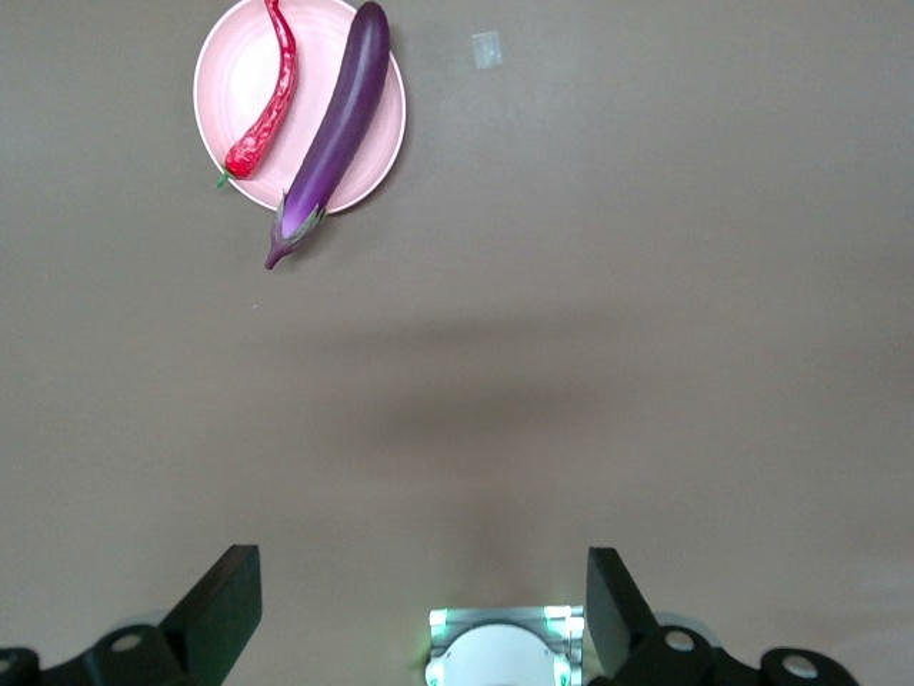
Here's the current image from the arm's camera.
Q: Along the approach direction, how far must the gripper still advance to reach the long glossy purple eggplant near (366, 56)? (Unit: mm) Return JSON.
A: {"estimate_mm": 330}
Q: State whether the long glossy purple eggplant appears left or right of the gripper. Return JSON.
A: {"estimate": "left"}
